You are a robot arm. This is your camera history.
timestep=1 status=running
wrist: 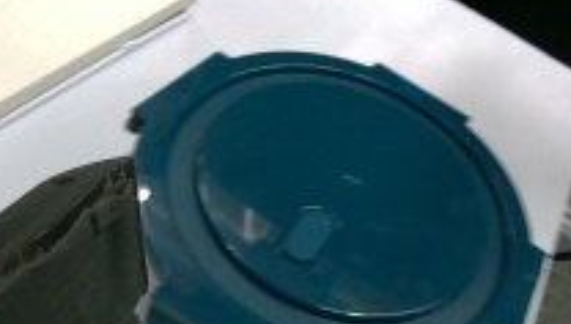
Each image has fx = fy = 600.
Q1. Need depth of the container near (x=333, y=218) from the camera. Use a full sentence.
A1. The distance from the camera to the container near (x=333, y=218) is 19.6 centimeters.

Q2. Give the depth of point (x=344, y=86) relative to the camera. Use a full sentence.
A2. In this image, the depth of point (x=344, y=86) is roughly 24.0 centimeters.

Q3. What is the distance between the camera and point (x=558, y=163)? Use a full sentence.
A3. Point (x=558, y=163) lies at roughly 35.9 centimeters from the camera.

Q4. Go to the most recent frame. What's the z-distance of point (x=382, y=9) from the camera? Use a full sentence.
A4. Looking through the camera, point (x=382, y=9) is about 42.4 centimeters away.

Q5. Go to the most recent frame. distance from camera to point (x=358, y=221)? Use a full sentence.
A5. The camera is separated from point (x=358, y=221) by 19.8 centimeters.

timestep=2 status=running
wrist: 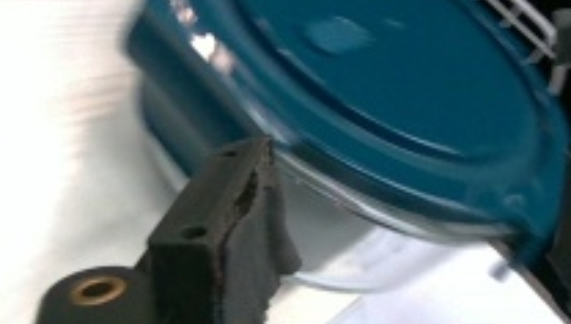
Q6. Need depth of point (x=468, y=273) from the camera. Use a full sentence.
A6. Point (x=468, y=273) has a depth from the camera of 53.3 centimeters.

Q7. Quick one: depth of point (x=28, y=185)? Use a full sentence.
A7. From where the picture was taken, point (x=28, y=185) is about 39.5 centimeters away.

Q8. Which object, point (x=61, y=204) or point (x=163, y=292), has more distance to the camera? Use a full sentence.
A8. In this photo, of point (x=61, y=204) and point (x=163, y=292), the more distant one is point (x=61, y=204).

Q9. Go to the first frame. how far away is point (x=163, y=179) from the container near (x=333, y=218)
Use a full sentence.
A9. Measured in 3D, the distance from the container near (x=333, y=218) to point (x=163, y=179) is 5.5 centimeters.

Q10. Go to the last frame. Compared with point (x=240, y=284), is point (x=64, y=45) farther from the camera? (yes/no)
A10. yes

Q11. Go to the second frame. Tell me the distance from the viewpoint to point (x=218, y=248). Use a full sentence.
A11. The distance from the camera to point (x=218, y=248) is 7.3 centimeters.

